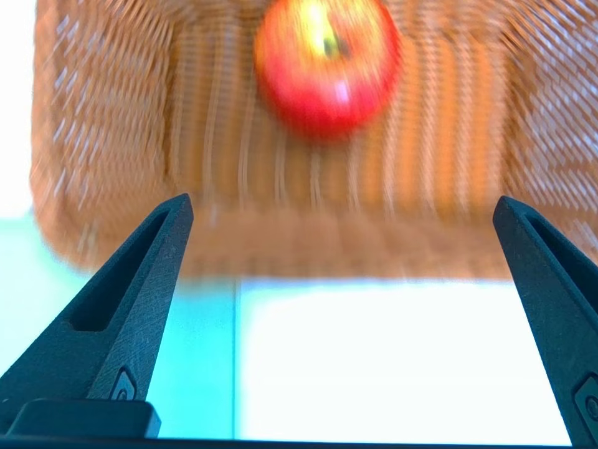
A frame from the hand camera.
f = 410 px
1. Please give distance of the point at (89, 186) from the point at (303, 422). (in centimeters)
Just about 20.3 cm.
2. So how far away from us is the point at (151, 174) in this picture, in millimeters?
Its depth is about 266 mm.
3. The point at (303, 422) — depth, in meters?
Looks like 0.276 m.
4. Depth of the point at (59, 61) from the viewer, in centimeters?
It's 20.0 cm away.
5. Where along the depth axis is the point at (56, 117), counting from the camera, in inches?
7.9 in.
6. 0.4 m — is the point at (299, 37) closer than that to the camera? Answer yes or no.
yes
